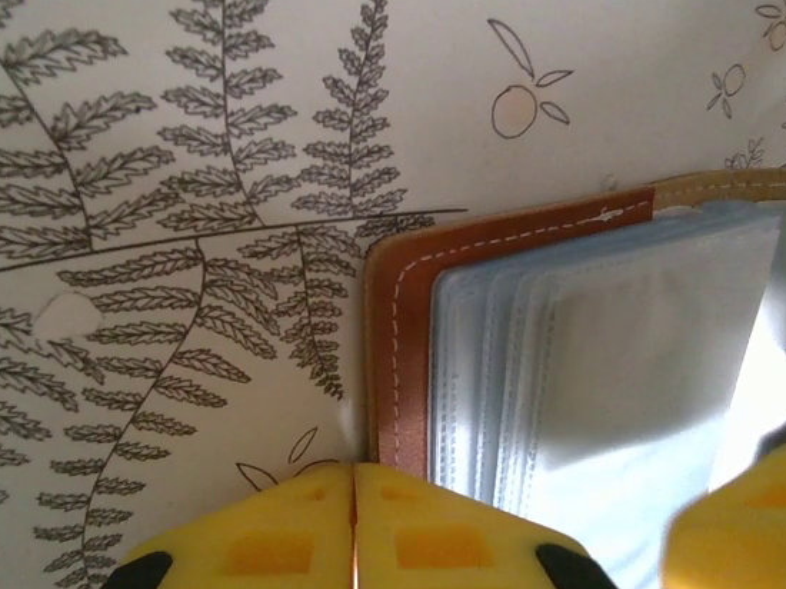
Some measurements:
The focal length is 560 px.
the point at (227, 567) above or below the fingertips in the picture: below
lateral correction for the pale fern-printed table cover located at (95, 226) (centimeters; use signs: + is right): -3.0
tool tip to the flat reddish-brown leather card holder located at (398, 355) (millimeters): 27
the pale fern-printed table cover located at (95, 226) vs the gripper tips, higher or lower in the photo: higher
